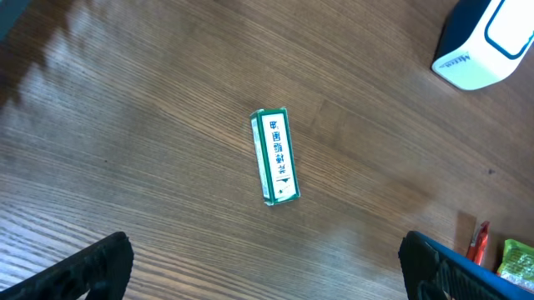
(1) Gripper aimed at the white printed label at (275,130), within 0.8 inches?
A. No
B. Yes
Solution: A
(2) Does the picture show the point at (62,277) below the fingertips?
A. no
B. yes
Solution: B
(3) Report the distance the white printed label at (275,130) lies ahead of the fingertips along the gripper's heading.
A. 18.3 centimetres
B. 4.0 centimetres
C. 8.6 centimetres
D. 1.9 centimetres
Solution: A
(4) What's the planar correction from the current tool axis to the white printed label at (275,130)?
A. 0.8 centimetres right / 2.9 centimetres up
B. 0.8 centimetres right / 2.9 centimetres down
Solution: B
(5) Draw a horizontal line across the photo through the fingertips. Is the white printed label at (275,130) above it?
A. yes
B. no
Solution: A
